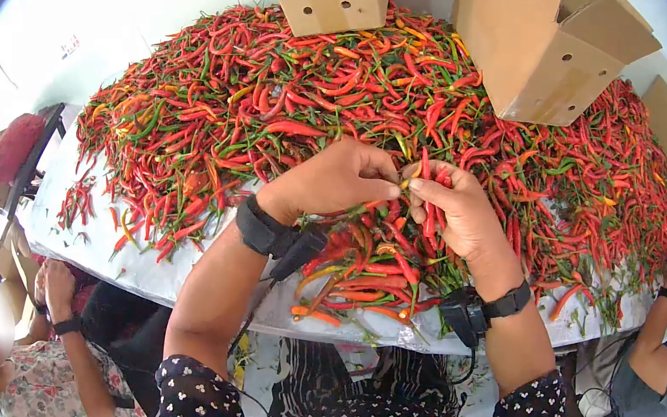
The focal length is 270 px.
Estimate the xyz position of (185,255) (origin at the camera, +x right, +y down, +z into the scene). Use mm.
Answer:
(-212, 64, 332)

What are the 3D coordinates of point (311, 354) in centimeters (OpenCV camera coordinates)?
(-4.5, 28.7, 46.6)

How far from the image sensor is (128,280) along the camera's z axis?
0.32 m

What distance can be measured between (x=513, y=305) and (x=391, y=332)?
0.14 m

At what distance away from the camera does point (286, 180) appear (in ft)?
0.78

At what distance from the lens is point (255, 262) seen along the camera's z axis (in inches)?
10.55

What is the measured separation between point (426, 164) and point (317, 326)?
216mm

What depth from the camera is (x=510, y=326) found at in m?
0.21

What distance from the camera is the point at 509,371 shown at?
0.20 metres

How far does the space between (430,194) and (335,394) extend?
0.38 meters

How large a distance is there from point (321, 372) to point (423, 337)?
0.27 metres

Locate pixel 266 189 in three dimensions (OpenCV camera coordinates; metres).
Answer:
(-0.061, -0.018, 0.238)

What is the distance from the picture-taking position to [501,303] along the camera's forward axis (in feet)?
0.72

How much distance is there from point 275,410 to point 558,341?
1.631ft

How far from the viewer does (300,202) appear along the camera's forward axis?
0.24m

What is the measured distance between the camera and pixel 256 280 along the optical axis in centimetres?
27.5

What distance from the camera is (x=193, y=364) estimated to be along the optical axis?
0.19 m

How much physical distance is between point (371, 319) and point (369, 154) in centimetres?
18.3
